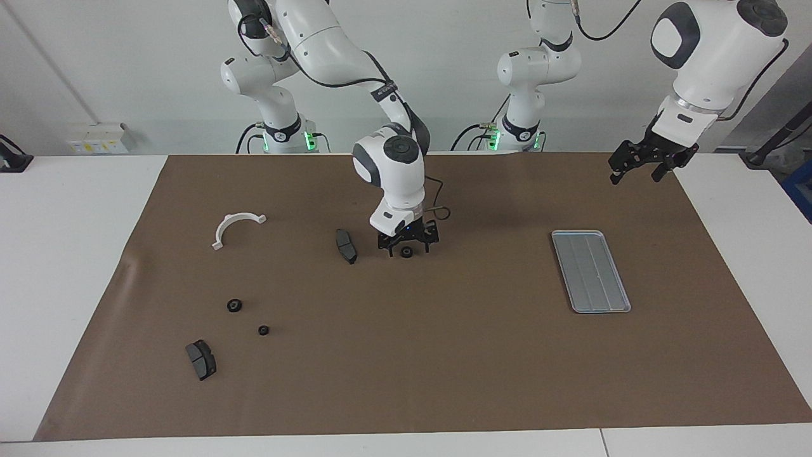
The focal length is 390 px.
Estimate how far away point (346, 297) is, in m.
0.95
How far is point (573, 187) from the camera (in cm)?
116.9
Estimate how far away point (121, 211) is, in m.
1.09
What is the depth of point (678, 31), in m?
0.60
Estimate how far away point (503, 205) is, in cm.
113.1
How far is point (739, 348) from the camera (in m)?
0.90
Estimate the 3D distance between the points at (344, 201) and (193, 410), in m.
0.62
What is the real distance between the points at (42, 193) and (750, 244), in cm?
199.4
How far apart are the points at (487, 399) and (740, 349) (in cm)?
61.2
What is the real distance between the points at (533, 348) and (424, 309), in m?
0.26
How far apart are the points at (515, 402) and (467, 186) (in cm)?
60.9
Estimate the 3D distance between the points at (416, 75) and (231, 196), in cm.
100.5
